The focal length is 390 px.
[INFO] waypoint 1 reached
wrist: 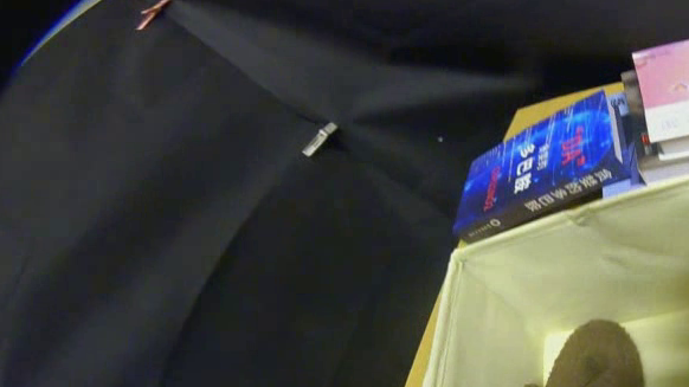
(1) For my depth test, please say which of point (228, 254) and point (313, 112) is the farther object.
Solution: Point (313, 112).
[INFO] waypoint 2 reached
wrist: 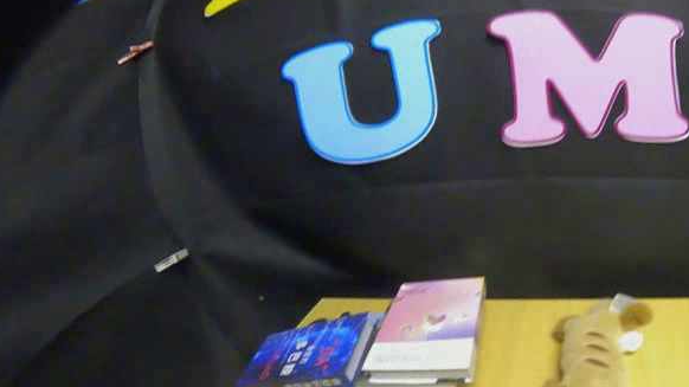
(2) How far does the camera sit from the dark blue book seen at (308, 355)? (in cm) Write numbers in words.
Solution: Sixty-three centimetres.
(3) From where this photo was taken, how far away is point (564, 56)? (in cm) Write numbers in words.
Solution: Fifty-nine centimetres.
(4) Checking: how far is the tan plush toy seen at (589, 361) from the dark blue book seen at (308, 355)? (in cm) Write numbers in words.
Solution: Forty-seven centimetres.
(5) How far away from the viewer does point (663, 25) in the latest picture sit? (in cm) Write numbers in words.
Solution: Forty-eight centimetres.
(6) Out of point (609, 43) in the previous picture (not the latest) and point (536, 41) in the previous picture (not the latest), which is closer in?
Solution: Point (609, 43) in the previous picture (not the latest).
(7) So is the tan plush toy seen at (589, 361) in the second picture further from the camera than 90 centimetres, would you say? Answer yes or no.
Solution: No.
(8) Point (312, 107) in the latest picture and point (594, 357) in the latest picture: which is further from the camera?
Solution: Point (312, 107) in the latest picture.
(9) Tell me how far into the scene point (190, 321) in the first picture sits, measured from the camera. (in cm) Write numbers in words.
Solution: Seventy-three centimetres.
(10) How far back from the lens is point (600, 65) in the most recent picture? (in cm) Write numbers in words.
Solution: Fifty-six centimetres.
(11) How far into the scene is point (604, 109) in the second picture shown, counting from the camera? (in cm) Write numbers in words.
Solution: Fifty-seven centimetres.
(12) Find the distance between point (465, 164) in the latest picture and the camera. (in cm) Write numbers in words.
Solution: Seventy-two centimetres.
